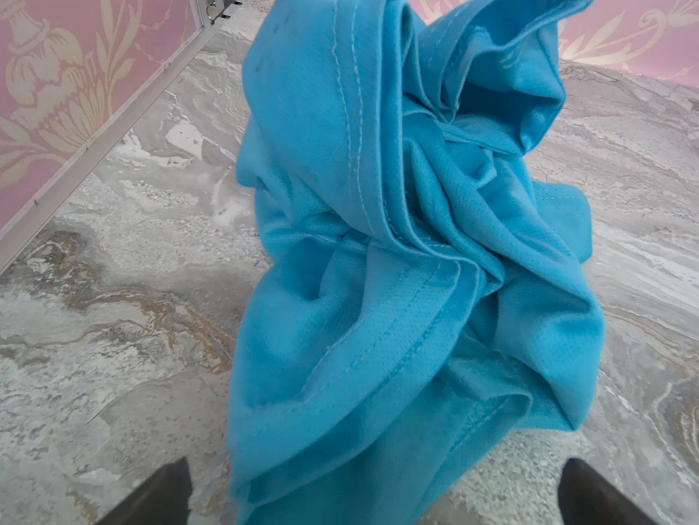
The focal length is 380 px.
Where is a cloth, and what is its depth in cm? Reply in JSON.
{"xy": [421, 336], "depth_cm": 12.4}
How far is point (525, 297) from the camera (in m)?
0.139
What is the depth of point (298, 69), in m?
0.126
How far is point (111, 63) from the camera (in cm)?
31.1
